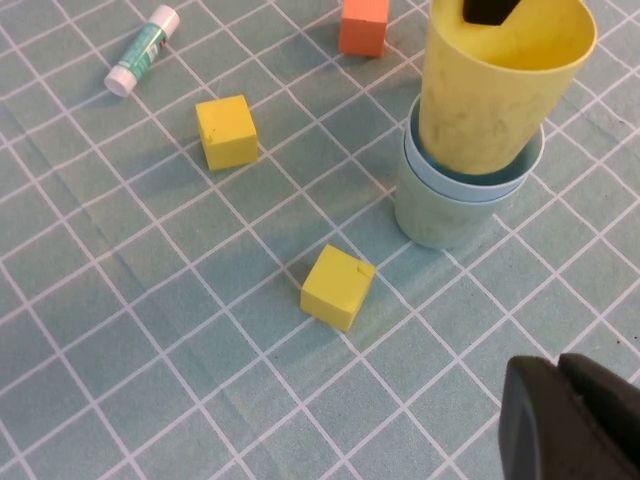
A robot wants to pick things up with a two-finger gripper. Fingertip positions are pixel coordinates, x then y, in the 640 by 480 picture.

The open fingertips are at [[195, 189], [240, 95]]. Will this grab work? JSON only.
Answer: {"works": true}

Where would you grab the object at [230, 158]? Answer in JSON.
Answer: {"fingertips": [[189, 152], [267, 134]]}

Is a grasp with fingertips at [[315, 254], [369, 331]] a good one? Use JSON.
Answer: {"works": true}

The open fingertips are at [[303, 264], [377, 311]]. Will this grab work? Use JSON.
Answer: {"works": true}

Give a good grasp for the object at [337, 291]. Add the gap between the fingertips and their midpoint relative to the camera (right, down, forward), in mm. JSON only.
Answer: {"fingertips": [[297, 275], [376, 314]], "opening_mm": 58, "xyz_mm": [9, 31, 396]}

